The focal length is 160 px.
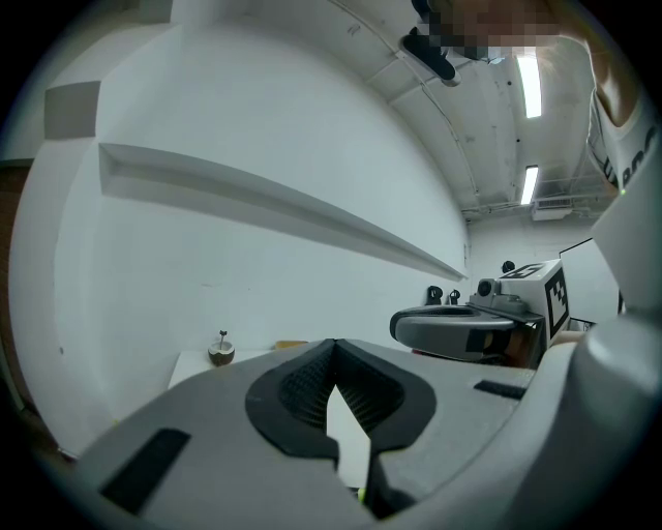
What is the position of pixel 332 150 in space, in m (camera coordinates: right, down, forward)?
(-0.006, -0.646, 0.783)

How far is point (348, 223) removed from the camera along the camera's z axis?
0.989 meters

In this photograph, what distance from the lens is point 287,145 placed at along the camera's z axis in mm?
617

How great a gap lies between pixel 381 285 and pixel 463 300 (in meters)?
3.636

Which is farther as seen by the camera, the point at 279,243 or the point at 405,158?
the point at 405,158

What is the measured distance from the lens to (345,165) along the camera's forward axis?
2.754 feet

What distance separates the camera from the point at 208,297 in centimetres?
55.1

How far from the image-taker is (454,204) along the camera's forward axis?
104.60 inches

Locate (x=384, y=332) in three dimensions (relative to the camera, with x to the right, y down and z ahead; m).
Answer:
(0.440, 0.607, 1.257)

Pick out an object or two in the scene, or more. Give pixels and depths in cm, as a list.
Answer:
- stick (223, 334): 54.2 cm

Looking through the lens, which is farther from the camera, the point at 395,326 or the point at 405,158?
the point at 405,158

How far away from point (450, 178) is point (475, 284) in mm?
2853

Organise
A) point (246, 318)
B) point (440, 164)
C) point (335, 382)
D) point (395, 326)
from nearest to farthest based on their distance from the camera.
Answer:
point (335, 382)
point (395, 326)
point (246, 318)
point (440, 164)

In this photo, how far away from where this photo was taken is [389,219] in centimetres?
107.6

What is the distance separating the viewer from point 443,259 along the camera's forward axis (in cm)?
185.2

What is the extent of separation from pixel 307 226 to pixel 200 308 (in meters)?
0.663

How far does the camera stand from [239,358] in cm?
54.2

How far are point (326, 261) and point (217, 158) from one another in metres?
0.727
